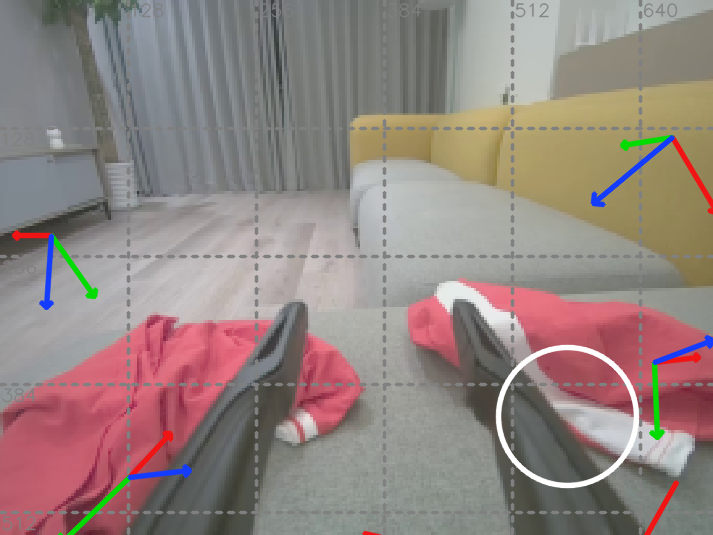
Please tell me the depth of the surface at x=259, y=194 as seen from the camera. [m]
3.42
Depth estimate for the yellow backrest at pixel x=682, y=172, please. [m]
0.68
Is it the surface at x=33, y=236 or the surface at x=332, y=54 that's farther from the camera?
surface at x=332, y=54
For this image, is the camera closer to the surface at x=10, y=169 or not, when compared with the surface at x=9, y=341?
No.
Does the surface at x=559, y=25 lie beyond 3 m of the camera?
No.
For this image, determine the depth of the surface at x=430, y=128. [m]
2.61
